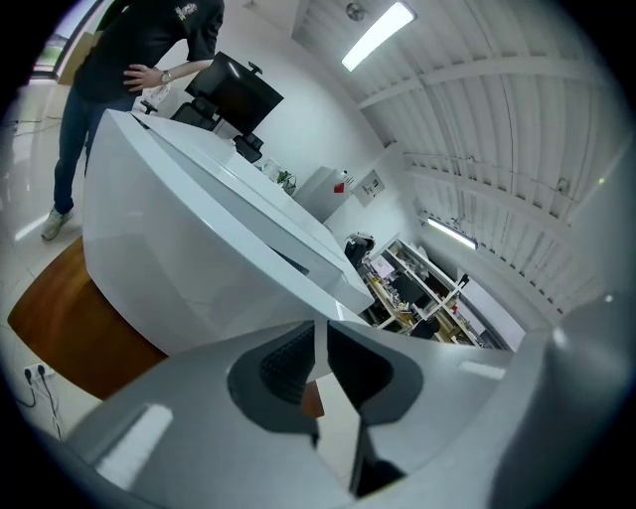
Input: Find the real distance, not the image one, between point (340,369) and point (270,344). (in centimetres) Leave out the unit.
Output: 5.3
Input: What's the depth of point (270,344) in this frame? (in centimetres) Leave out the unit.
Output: 6.9
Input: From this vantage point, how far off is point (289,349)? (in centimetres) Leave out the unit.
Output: 7.5
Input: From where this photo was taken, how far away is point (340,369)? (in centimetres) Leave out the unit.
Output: 8.5
